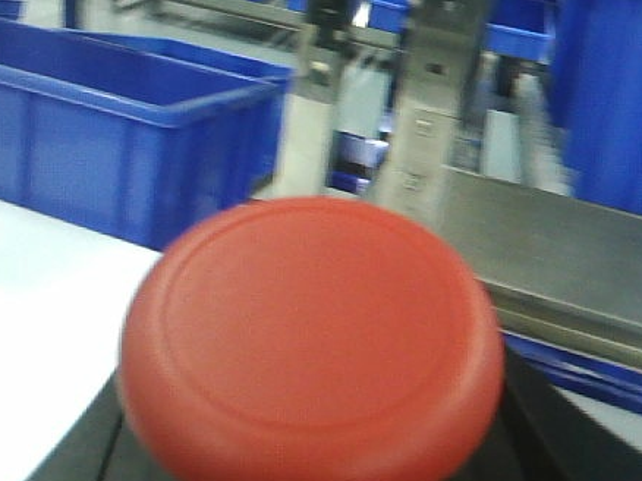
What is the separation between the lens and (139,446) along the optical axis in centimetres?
8.9

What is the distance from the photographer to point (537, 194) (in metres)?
0.450

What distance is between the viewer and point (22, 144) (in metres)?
0.661

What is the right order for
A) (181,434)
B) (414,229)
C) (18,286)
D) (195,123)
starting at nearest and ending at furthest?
(181,434)
(414,229)
(18,286)
(195,123)

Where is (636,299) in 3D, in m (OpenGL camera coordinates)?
(0.195, -0.036, -0.455)

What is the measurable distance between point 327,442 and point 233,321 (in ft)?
0.055

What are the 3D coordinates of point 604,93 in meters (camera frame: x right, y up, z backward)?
(0.178, 0.093, -0.454)

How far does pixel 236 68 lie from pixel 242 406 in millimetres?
1290

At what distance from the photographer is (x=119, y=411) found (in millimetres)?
94

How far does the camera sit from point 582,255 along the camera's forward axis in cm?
45.5

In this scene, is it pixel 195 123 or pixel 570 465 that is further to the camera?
pixel 195 123

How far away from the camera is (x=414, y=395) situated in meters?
0.074

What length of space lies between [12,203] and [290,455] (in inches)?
26.81

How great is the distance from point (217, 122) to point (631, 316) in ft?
1.431

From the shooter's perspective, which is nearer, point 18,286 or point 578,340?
point 578,340

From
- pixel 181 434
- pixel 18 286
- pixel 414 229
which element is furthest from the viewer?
pixel 18 286

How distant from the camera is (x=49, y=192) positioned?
2.210 feet

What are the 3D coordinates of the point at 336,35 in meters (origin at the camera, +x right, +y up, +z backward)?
(0.012, 0.156, -0.540)

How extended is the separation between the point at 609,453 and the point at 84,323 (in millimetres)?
498

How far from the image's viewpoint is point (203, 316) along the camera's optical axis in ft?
0.260

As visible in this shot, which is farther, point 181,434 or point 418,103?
point 418,103

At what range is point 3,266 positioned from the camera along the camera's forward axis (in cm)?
58.1

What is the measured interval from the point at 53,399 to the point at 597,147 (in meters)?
0.378
